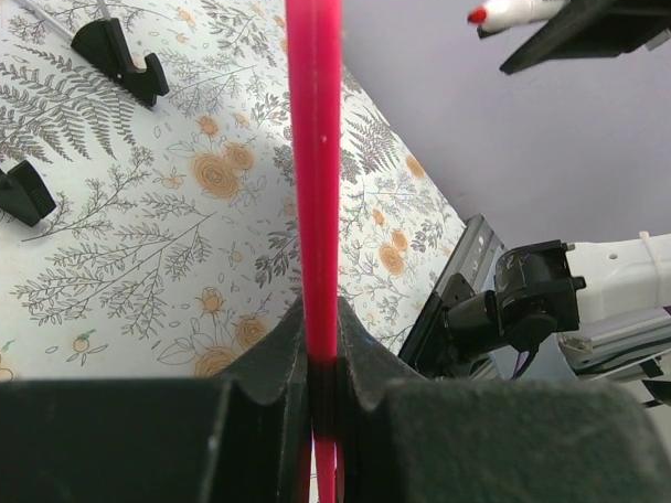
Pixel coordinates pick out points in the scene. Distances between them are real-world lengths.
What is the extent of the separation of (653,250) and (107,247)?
43.9 centimetres

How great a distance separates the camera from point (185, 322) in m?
0.288

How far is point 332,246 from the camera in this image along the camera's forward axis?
7.0cm

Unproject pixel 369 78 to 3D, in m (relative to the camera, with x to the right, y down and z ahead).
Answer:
(0.054, -0.279, 0.699)

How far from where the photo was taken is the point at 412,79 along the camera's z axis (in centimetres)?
67.3

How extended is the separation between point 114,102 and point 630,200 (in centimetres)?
66.5

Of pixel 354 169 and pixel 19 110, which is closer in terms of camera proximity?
pixel 19 110

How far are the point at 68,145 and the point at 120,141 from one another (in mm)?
38

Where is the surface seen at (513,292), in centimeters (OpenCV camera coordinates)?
(16.6, 3.8, 40.5)

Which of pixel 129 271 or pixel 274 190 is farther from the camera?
pixel 274 190

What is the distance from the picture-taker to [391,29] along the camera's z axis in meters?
0.653

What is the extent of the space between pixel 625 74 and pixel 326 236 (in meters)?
0.655

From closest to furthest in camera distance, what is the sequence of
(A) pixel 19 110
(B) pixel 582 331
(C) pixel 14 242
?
(C) pixel 14 242 → (A) pixel 19 110 → (B) pixel 582 331

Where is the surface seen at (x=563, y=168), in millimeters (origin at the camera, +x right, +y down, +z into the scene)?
(337, -123, 641)

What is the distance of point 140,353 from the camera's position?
25.9 cm

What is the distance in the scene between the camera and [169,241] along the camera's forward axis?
308 millimetres

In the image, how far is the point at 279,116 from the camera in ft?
1.560

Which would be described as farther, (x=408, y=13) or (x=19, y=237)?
(x=408, y=13)

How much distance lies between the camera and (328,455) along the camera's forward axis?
0.344ft

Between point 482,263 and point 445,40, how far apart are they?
0.331 metres

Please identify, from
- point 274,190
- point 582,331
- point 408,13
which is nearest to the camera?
point 274,190

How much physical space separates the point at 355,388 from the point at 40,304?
0.760 ft

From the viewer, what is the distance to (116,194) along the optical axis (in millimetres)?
296
